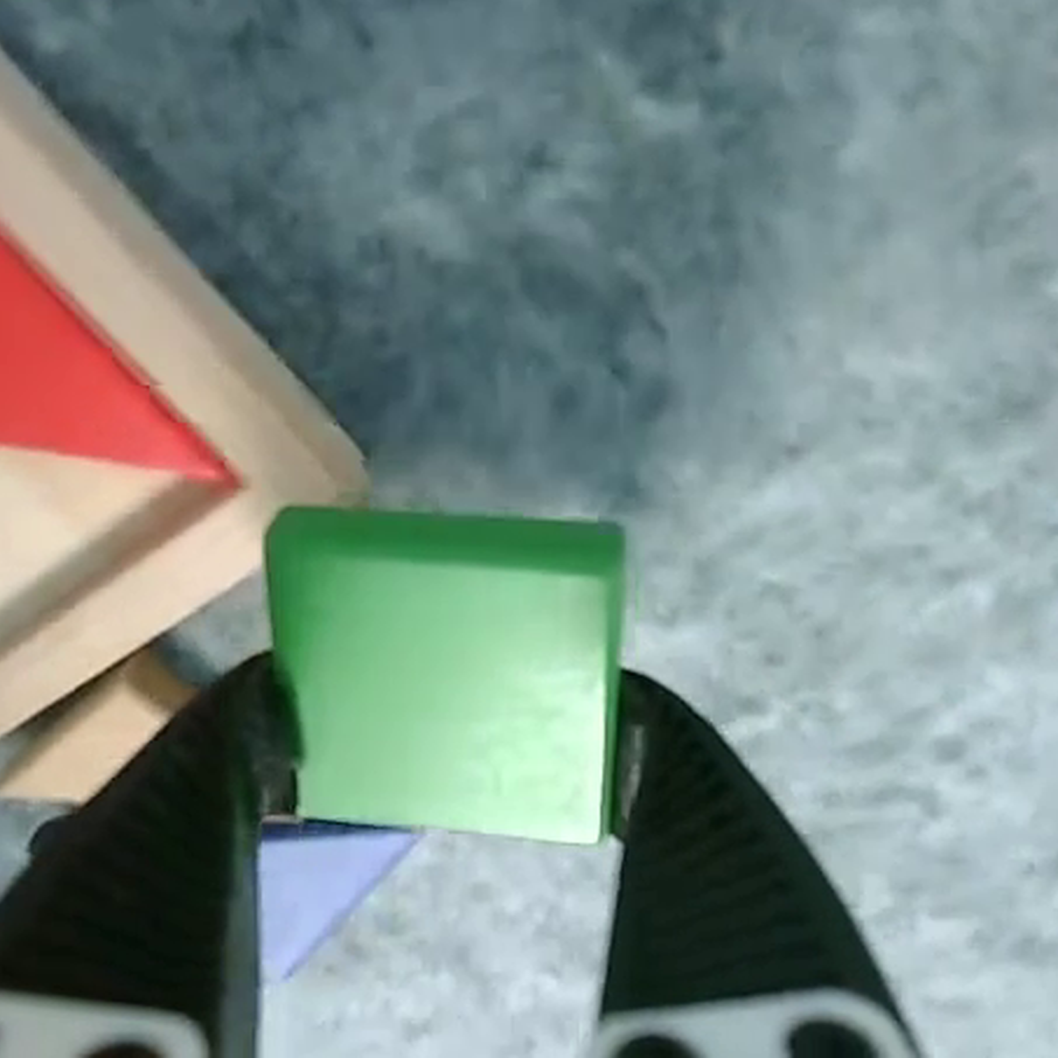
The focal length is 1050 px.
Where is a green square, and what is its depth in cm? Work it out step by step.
Pixel: (444, 648)
Edges: (279, 666), (615, 684)
Span in pixels = sqrt((615 - 279)**2 + (684 - 666)**2) = 336 px
Actual span ~ 3.5 cm
Distance = focal length * actual span / span in pixels = 1050 * 3.5 / 336 = 10.9 cm
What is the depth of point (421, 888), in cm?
17.3
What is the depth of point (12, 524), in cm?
13.6
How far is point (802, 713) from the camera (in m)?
0.15
